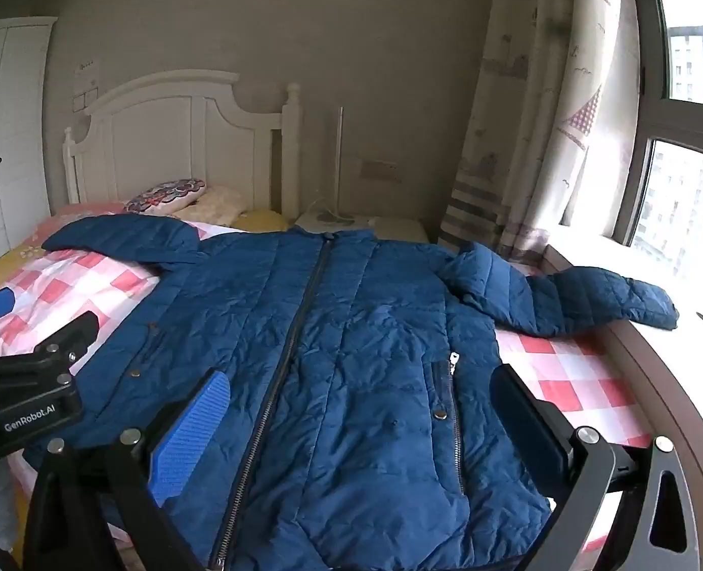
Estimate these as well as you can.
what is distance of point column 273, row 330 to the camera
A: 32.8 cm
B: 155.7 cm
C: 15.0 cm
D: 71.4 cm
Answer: A
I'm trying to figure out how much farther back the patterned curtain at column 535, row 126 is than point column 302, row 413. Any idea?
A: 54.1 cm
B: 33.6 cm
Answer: B
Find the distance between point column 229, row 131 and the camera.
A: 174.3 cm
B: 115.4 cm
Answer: B
